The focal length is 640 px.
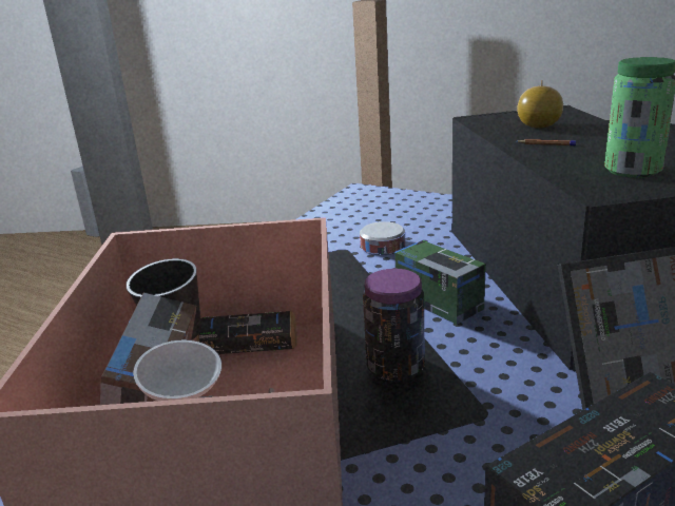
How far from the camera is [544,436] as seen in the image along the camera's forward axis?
1.330 feet

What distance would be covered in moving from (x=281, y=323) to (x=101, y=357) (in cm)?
23.3

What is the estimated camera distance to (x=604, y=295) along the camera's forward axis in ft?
2.250

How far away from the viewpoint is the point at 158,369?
65.7 centimetres

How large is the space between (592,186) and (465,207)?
1.209 ft

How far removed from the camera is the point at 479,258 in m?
1.106

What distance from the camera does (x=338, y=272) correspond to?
1.118 meters

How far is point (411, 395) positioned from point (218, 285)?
0.323 m

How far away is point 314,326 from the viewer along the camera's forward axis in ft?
3.124

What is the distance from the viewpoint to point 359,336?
92.3 centimetres

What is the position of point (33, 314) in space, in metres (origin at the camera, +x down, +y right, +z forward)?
(0.258, -1.273, 2.677)

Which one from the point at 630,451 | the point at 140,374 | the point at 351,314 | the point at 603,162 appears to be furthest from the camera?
the point at 351,314

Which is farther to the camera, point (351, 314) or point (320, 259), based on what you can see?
point (351, 314)

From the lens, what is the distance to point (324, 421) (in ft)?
1.778

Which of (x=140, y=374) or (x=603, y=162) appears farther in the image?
(x=603, y=162)

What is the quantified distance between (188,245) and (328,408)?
43.8cm

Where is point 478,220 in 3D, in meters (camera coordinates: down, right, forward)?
(-0.055, 0.239, 1.087)

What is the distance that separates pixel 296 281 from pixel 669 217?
19.21 inches

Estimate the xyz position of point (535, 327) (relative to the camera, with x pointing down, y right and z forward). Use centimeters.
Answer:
(10.6, 28.1, 90.9)

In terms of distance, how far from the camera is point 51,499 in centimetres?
56.9

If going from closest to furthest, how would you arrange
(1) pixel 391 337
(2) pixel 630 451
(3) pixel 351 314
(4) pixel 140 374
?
(2) pixel 630 451
(4) pixel 140 374
(1) pixel 391 337
(3) pixel 351 314

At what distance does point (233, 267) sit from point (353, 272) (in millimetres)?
267
